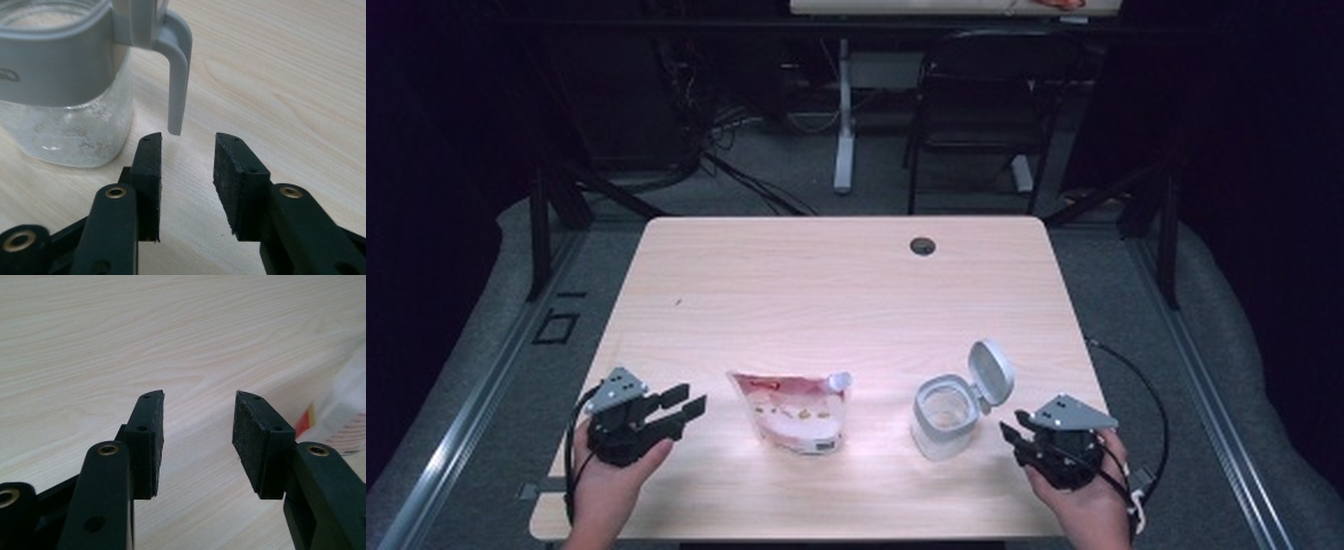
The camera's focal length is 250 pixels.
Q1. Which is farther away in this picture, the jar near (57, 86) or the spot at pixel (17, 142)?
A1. the spot at pixel (17, 142)

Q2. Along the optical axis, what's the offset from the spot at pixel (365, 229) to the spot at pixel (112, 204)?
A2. approximately -4.3 inches

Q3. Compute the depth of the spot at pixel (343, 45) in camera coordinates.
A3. approximately 11.1 inches

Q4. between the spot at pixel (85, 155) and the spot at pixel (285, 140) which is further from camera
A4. the spot at pixel (285, 140)

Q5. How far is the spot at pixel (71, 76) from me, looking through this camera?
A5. approximately 3.6 inches

